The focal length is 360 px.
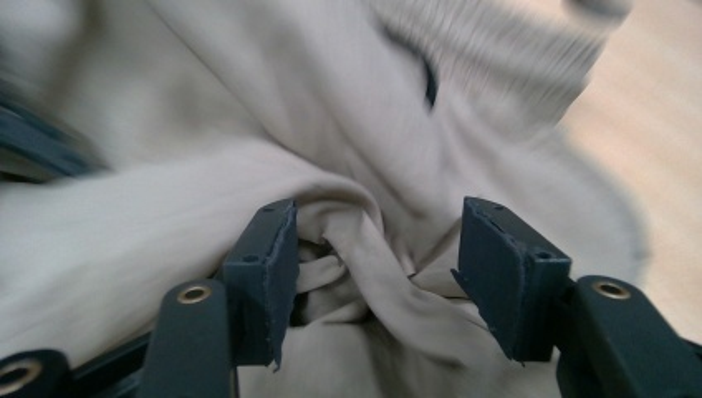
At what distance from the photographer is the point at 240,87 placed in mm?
171

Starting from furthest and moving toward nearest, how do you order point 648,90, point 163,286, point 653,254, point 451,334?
1. point 648,90
2. point 653,254
3. point 451,334
4. point 163,286

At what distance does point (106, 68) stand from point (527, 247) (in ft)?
0.64

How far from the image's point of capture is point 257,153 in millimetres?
169

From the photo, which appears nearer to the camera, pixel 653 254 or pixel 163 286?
pixel 163 286

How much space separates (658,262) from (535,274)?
18.1cm

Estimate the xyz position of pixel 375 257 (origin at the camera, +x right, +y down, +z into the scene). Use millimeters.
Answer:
(11, 26, 159)

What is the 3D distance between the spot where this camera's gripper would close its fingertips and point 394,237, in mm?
70

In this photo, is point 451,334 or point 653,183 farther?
point 653,183

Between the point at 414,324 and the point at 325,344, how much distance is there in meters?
0.04

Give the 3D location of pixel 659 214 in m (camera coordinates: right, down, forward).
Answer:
(0.182, 0.009, 0.210)

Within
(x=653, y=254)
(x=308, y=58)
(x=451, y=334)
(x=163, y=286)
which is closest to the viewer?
(x=163, y=286)

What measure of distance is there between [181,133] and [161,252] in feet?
0.25

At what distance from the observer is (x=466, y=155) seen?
0.702 feet

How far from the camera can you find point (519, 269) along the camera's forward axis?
7.4cm

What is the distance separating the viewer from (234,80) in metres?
0.17

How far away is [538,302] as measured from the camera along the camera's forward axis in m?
0.07

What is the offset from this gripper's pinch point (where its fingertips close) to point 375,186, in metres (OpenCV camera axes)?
(0.003, -0.013, 0.065)

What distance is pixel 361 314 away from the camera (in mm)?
161

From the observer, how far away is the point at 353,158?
0.580 ft

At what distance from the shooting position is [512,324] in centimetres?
7.6

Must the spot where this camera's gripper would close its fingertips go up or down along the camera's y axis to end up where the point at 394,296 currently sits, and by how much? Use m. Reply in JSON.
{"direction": "down", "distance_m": 0.034}

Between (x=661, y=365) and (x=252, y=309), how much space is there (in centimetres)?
6.6

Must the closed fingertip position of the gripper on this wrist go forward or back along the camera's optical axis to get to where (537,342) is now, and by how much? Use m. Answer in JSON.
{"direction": "back", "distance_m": 0.037}

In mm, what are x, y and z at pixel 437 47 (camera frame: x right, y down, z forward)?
(56, -98, 231)

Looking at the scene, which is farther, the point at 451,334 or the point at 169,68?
the point at 169,68
